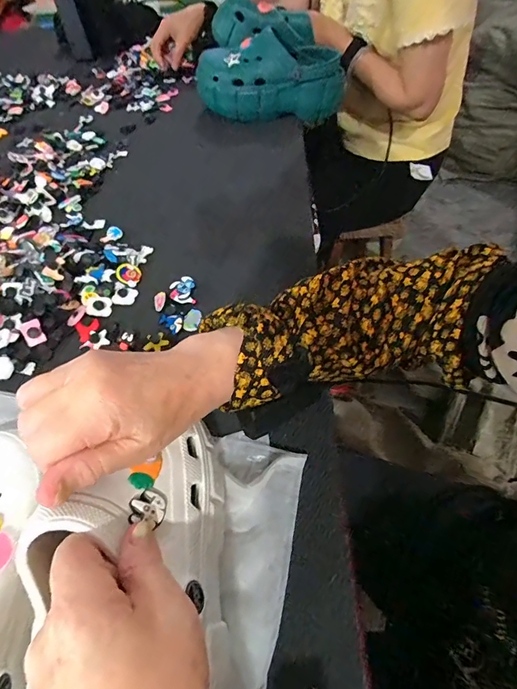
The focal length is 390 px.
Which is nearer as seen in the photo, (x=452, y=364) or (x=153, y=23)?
(x=452, y=364)

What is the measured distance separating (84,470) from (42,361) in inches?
9.64

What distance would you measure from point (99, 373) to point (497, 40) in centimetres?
221.9

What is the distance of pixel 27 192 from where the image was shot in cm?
58.4

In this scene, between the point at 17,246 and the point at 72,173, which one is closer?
the point at 17,246

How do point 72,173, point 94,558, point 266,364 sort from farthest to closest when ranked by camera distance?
point 72,173
point 266,364
point 94,558

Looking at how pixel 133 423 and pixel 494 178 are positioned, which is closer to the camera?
pixel 133 423

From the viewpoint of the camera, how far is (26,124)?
29.69 inches

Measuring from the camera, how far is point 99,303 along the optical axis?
43.9cm

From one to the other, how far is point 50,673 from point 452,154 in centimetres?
232.4

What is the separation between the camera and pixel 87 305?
43.7 cm

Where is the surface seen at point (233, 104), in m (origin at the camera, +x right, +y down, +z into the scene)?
(-0.044, -0.420, 0.680)

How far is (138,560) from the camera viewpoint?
0.636 feet

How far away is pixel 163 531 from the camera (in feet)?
0.746

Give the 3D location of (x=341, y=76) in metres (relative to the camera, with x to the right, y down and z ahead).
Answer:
(0.148, -0.479, 0.693)

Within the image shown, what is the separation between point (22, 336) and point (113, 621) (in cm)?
34.9

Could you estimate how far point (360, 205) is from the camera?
97.1cm

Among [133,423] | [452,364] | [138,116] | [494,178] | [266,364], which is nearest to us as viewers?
[133,423]

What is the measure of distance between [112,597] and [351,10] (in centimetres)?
93.1

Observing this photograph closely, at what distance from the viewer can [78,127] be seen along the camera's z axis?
2.344ft

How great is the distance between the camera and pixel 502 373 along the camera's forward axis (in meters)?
0.265

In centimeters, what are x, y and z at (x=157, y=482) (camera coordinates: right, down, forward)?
(-6.4, 8.7, 24.6)

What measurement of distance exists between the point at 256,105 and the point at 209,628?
74.2 centimetres
